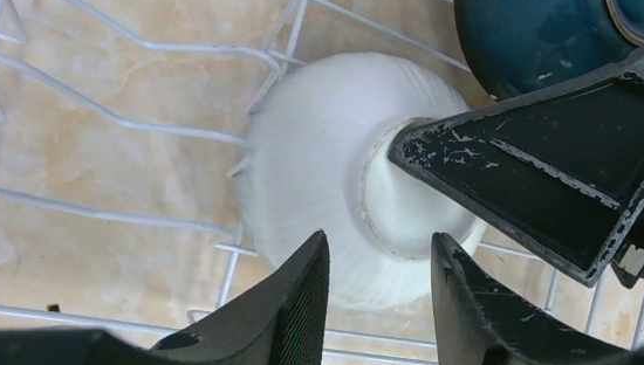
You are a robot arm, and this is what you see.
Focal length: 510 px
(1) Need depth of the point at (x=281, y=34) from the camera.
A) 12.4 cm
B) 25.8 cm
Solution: B
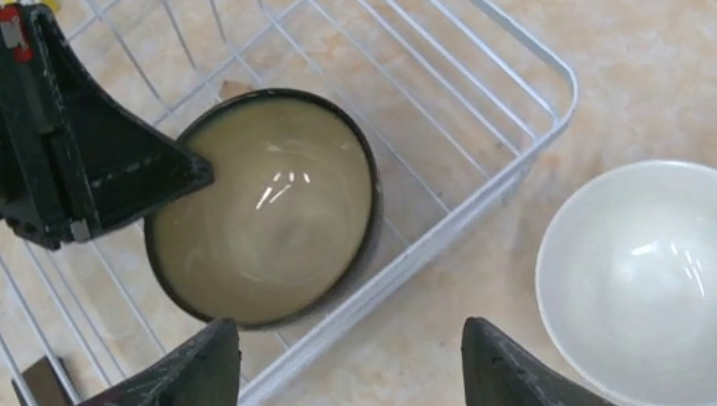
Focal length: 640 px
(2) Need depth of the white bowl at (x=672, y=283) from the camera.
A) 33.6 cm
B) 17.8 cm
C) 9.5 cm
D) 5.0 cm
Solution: A
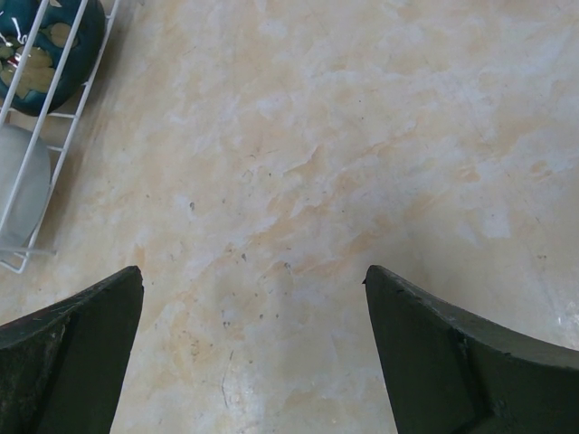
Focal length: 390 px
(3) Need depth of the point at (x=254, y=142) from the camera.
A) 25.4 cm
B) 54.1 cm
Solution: A
